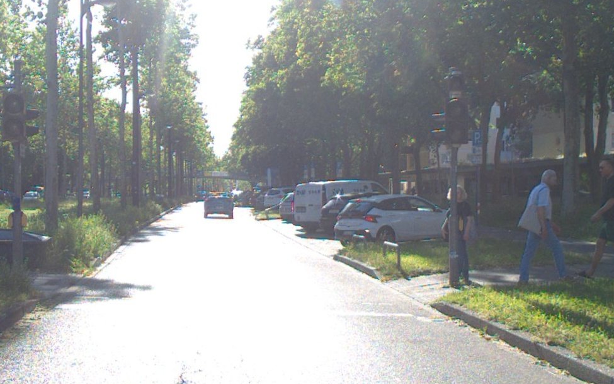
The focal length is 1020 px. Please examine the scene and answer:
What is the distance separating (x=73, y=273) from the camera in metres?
18.1

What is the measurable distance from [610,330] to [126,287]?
8196 mm

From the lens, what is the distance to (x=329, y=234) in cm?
3547

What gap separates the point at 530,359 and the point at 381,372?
1.78 meters

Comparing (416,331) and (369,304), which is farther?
(369,304)

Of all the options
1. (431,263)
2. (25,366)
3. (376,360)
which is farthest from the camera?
(431,263)

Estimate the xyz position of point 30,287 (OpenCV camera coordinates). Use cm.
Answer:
(-384, 126, 1392)

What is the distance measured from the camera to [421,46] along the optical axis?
4067cm

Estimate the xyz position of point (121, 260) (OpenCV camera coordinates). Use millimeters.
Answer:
(-4023, 1421, 21831)

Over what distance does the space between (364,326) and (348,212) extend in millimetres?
16951

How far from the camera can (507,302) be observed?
42.4 feet

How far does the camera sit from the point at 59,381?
8.07 metres

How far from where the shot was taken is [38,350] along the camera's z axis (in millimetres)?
9504

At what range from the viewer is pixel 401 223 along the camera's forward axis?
95.0ft

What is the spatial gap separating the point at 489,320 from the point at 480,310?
0.63m

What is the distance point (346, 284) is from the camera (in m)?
17.9

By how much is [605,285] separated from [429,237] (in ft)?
43.8

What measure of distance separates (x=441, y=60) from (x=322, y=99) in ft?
89.1

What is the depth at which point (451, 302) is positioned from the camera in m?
14.1

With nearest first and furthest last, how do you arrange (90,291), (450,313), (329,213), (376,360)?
(376,360), (450,313), (90,291), (329,213)

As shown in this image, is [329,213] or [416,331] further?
[329,213]

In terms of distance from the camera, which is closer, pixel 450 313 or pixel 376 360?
pixel 376 360

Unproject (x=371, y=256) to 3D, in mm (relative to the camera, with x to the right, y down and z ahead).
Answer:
(1375, 1311, 21840)
